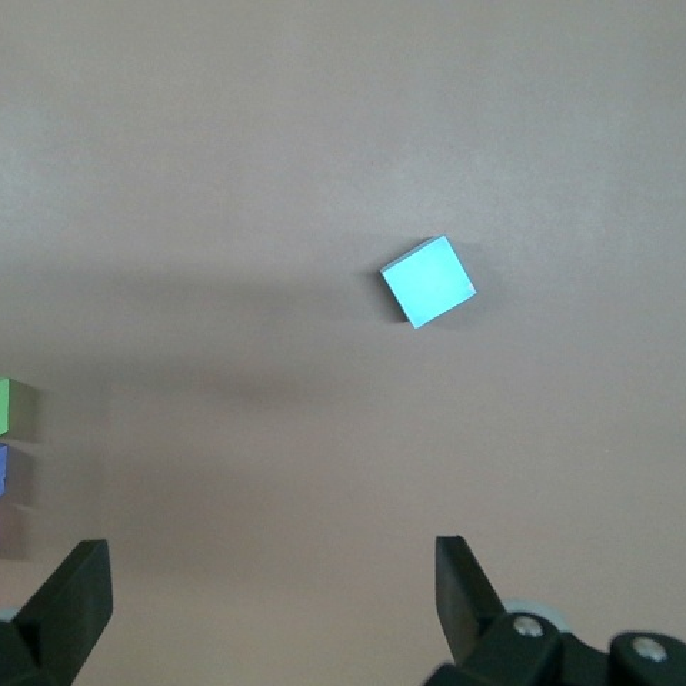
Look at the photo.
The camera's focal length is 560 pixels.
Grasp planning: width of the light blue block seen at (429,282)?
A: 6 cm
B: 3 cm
A
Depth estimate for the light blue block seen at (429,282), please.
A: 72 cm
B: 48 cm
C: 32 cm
B
